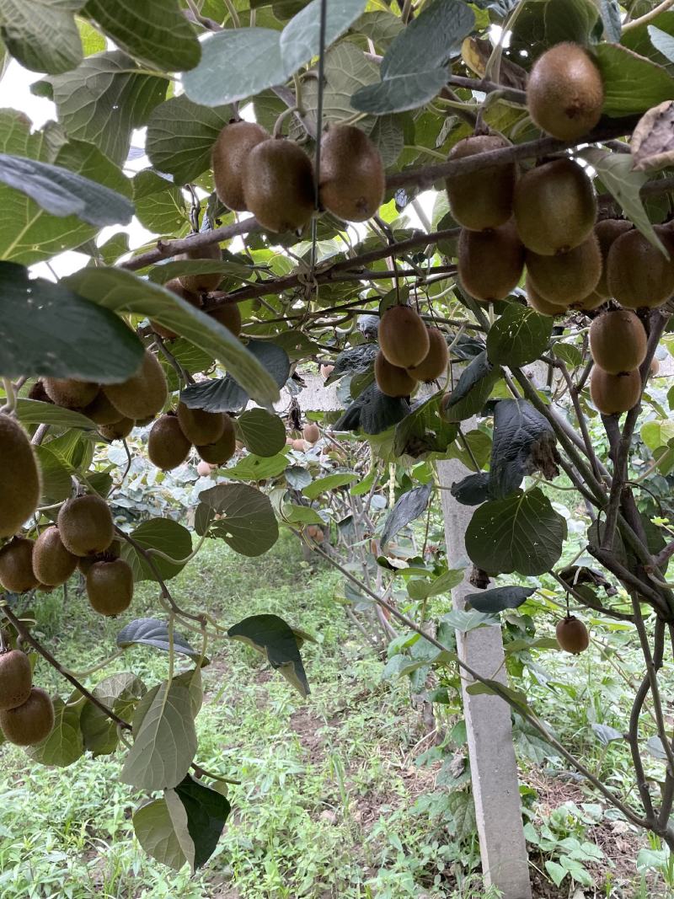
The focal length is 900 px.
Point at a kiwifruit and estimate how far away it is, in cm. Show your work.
Location: (554, 206)
Opposite edges: (543, 255), (564, 159)
Size in pixels = √((564 - 543)² + (255 - 159)²) = 98 px
Actual size ≈ 6.4 cm
Distance from the camera = focal length × actual size / size in pixels = 900 × 6.4 / 98 = 58.8 cm
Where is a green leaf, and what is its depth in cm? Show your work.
Location: (178, 322)
Opposite edges: (81, 270), (277, 387)
Size in pixels = √((277 - 81)² + (387 - 270)²) = 228 px
Actual size ≈ 12.0 cm
Distance from the camera = focal length × actual size / size in pixels = 900 × 12.0 / 228 = 47.4 cm
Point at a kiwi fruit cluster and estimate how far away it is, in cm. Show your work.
Location: (292, 175)
Opposite edges: (213, 170), (384, 183)
Size in pixels = √((384 - 213)² + (183 - 170)²) = 171 px
Actual size ≈ 11.2 cm
Distance from the camera = focal length × actual size / size in pixels = 900 × 11.2 / 171 = 58.9 cm
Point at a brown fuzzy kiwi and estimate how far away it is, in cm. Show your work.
Location: (350, 174)
Opposite edges: (344, 125), (358, 222)
Size in pixels = √((358 - 344)² + (222 - 125)²) = 98 px
Actual size ≈ 6.2 cm
Distance from the camera = focal length × actual size / size in pixels = 900 × 6.2 / 98 = 56.9 cm
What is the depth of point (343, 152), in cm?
57.4
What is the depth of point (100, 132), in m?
0.74
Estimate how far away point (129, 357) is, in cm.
44.4
